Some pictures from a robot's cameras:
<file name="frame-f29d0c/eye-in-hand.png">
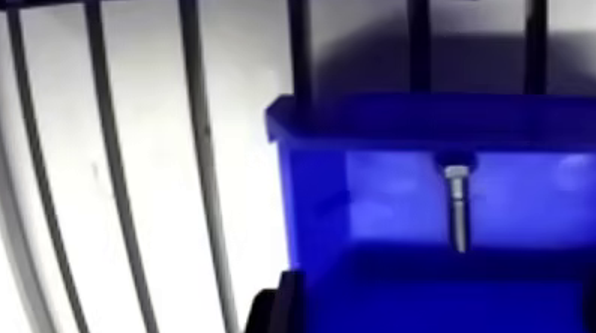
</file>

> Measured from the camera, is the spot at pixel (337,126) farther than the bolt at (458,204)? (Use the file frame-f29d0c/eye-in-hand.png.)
No
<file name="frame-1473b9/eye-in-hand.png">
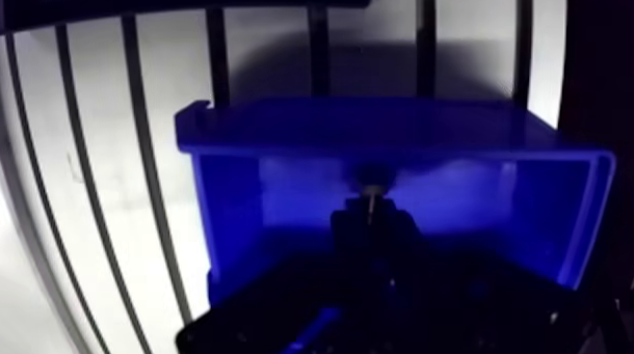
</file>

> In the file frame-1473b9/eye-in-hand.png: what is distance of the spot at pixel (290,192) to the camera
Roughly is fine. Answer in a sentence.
The spot at pixel (290,192) sits 21 centimetres from the camera.
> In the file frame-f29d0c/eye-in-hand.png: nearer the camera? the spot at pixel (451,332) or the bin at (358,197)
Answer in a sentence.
Between the bin at (358,197) and the spot at pixel (451,332), the nearer to the camera turns out to be the spot at pixel (451,332).
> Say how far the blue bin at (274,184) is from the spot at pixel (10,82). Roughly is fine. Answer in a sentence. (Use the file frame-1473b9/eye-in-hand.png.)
The spot at pixel (10,82) lies at a distance from the blue bin at (274,184) of about 19 centimetres.
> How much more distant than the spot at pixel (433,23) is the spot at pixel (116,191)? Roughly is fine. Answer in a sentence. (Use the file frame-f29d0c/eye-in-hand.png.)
Subtracting the depth of the spot at pixel (433,23) from that of the spot at pixel (116,191) gives 6 centimetres.
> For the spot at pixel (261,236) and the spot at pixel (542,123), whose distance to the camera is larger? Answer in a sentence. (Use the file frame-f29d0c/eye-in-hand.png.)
Comparing the spot at pixel (261,236) with the spot at pixel (542,123), the object at greater depth is the spot at pixel (261,236).
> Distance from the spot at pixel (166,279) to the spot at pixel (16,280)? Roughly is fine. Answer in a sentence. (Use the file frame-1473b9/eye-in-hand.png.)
A straight line from the spot at pixel (16,280) to the spot at pixel (166,279) would be 16 centimetres long.
